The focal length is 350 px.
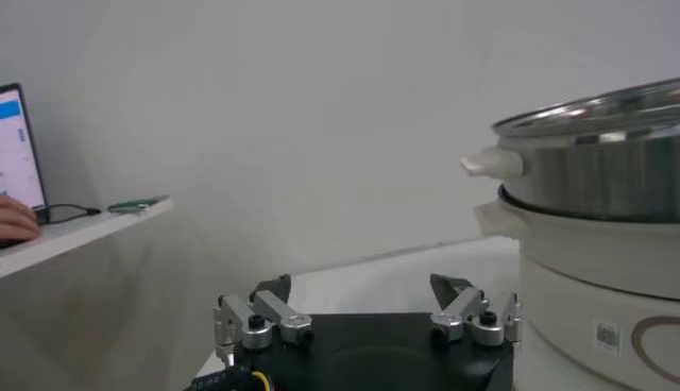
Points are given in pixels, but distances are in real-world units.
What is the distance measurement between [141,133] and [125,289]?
343 mm

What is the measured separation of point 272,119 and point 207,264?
1.074 feet

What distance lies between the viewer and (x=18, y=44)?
2.226 ft

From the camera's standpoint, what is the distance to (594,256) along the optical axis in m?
0.264

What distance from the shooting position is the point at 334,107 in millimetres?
635

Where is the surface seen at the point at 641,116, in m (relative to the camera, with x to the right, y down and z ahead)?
(0.188, -0.053, 0.217)

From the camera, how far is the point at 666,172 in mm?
215

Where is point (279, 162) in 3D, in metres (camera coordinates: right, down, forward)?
(-0.114, -0.074, 0.666)

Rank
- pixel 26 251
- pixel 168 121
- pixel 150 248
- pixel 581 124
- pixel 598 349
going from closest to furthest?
pixel 581 124
pixel 598 349
pixel 26 251
pixel 168 121
pixel 150 248

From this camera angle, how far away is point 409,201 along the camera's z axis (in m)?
0.655

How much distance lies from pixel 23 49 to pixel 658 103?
1.042m

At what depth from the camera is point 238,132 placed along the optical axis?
0.664 m

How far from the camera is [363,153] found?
0.646 metres

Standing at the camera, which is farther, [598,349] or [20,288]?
[20,288]

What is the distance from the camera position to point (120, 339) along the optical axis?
2.581ft

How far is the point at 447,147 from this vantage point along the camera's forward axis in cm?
62.7

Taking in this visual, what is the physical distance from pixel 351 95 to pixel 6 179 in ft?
2.087

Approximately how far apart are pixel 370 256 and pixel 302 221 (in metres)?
0.149

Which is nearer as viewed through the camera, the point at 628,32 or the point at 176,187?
the point at 628,32

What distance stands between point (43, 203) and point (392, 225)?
637 millimetres

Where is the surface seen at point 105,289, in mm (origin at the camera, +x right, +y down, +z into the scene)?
(-516, 194, 765)

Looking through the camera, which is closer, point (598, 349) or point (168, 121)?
point (598, 349)

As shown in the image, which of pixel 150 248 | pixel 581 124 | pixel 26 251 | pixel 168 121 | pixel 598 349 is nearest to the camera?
pixel 581 124
